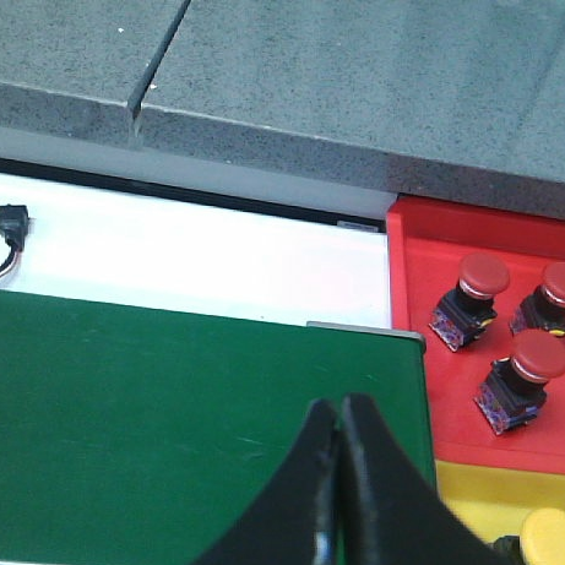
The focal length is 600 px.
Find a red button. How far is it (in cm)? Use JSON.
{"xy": [483, 272], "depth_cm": 43.0}
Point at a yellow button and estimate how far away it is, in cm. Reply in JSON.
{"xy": [557, 550], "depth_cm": 30.3}
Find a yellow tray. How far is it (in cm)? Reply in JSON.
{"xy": [492, 499], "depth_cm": 39.3}
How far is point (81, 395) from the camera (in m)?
0.322
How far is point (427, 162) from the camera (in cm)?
48.7
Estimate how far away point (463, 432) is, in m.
0.426
